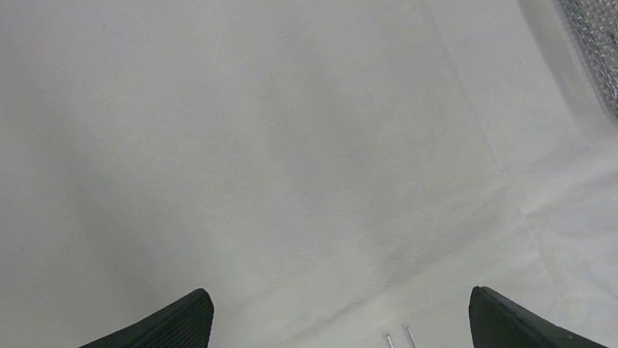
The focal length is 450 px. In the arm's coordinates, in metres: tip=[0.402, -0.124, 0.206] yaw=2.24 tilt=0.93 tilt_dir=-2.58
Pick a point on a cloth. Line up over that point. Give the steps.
Cloth: pixel (334, 158)
Where the gripper would land: (305, 280)
Gap right in the picture ≈ 0.021 m
Gap up in the picture ≈ 0.092 m
Picture right, in the arm's axes = (cos(yaw), sin(yaw)) = (cos(2.24), sin(2.24)) = (-0.620, 0.784)
Picture up, in the arm's axes = (-sin(yaw), cos(yaw)) = (-0.784, -0.620)
Move = gap right × picture right + gap up × picture up = 0.021 × (-0.620, 0.784) + 0.092 × (-0.784, -0.620) = (-0.085, -0.041) m
Target = tip + move = (0.402, -0.124) + (-0.085, -0.041) = (0.317, -0.165) m
Distance to move = √((-0.085)² + (-0.041)²) = 0.094 m
Lined up already (within 0.02 m)? 0.094 ≥ 0.02, so no
